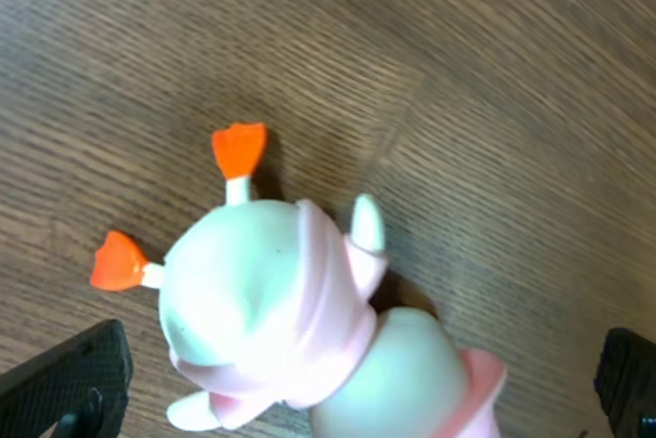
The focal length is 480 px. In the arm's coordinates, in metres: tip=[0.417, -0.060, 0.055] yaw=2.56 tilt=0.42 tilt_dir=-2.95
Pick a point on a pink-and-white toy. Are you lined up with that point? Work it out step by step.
Pink-and-white toy: pixel (275, 312)
Spot straight below the gripper: (340, 294)
Error right in the picture ≈ -0.017 m
Error up in the picture ≈ 0.000 m
Picture right, in the arm's axes = (cos(yaw), sin(yaw)) = (cos(2.56), sin(2.56)) = (-0.836, 0.549)
Picture up, in the arm's axes = (-sin(yaw), cos(yaw)) = (-0.549, -0.836)
Move = error right × picture right + error up × picture up = -0.017 × (-0.836, 0.549) + 0.000 × (-0.549, -0.836) = (0.014, -0.009) m
Goal = tip + move = (0.417, -0.060) + (0.014, -0.009) = (0.431, -0.069) m
Length of the move = √(0.014² + (-0.009)²) = 0.017 m
Lined up (within 0.02 m)? 0.017 < 0.02, so yes
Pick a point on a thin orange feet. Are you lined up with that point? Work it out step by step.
Thin orange feet: pixel (239, 149)
Spot straight below the gripper: (340, 294)
Error right in the picture ≈ -0.022 m
Error up in the picture ≈ 0.033 m
Picture right, in the arm's axes = (cos(yaw), sin(yaw)) = (cos(2.56), sin(2.56)) = (-0.836, 0.549)
Picture up, in the arm's axes = (-sin(yaw), cos(yaw)) = (-0.549, -0.836)
Move = error right × picture right + error up × picture up = -0.022 × (-0.836, 0.549) + 0.033 × (-0.549, -0.836) = (0.000, -0.040) m
Goal = tip + move = (0.417, -0.060) + (0.000, -0.040) = (0.417, -0.100) m
Length of the move = √(0.000² + (-0.040)²) = 0.040 m
Lined up (within 0.02 m)? 0.040 ≥ 0.02, so no
